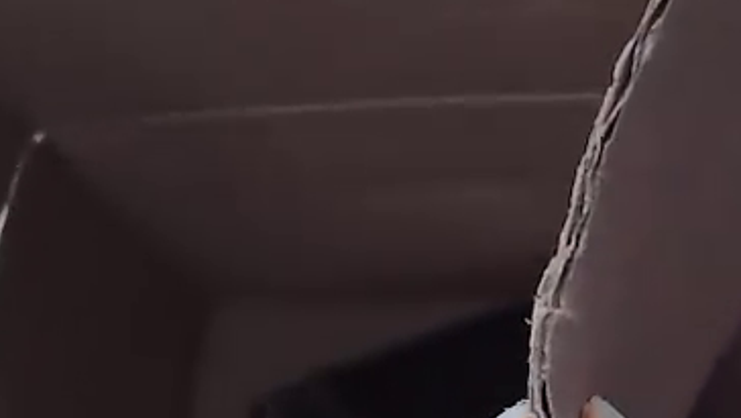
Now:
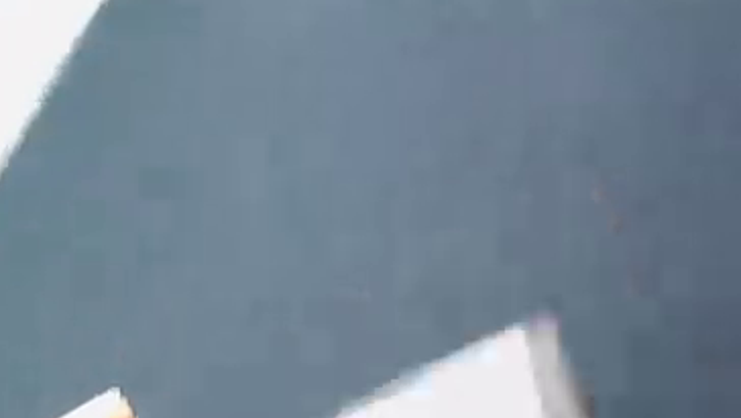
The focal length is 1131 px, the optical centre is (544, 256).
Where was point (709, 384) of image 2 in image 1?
out of view
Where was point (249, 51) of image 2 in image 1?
out of view
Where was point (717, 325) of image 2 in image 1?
out of view
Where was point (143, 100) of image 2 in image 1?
out of view
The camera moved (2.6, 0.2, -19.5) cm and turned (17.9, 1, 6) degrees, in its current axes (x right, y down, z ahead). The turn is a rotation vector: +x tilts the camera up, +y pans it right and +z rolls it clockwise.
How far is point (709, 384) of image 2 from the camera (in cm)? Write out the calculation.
In image 1: out of view, so can't triangulate
Depth ≈ 46.2 cm
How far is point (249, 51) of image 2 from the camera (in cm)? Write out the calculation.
In image 1: out of view, so can't triangulate
Depth ≈ 73.6 cm
